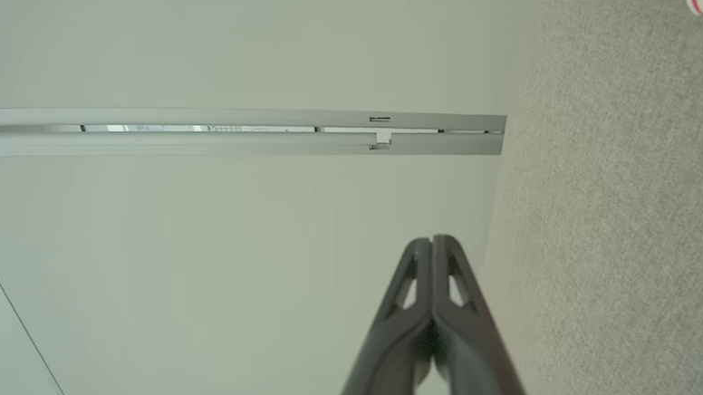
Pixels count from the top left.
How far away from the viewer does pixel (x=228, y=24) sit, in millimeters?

719 mm.

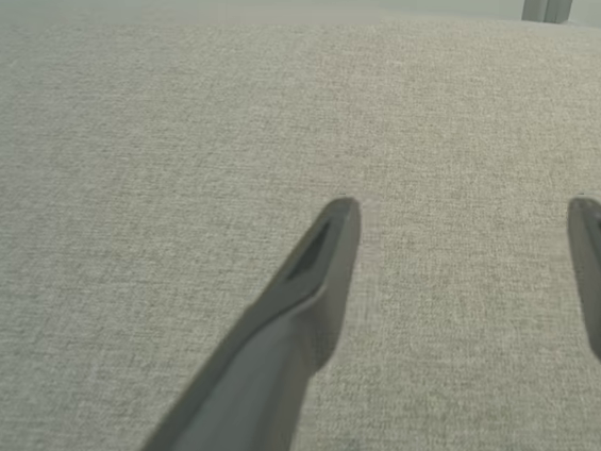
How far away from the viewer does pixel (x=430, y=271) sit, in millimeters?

194 mm.

